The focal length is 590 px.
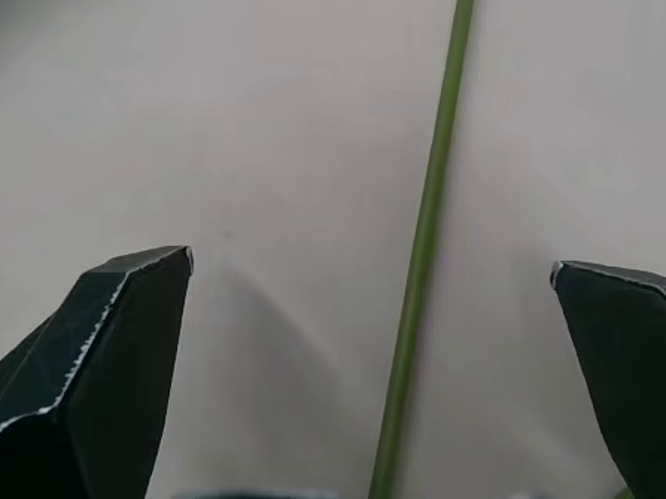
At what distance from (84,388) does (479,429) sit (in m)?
0.08

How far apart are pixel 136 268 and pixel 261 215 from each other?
4.8 centimetres

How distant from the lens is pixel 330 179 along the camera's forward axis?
4.88 inches

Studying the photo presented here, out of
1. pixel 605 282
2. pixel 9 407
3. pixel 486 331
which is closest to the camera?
pixel 9 407

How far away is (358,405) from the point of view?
0.12m

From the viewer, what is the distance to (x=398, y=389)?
0.379ft

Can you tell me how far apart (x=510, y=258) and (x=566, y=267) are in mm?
20

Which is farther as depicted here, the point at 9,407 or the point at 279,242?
the point at 279,242

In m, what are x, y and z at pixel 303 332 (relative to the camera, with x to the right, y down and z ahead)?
(-0.006, 0.016, 0.118)

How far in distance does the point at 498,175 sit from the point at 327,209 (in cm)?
3.6

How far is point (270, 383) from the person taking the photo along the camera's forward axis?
0.12 m

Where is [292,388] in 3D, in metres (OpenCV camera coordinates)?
(-0.008, 0.027, 0.115)

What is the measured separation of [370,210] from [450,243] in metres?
0.02

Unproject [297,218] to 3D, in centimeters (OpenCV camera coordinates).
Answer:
(-0.7, -0.7, 12.3)

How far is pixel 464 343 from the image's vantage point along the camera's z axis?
116 millimetres

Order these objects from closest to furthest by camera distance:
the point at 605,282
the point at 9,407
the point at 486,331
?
the point at 9,407, the point at 605,282, the point at 486,331

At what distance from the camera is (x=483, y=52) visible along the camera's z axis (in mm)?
129

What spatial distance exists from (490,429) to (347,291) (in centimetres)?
3.8

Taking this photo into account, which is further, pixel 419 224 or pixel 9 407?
pixel 419 224

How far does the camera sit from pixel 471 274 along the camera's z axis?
119mm

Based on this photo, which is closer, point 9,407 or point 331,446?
point 9,407

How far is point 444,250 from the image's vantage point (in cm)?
12.0

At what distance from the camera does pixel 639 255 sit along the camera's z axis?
118mm
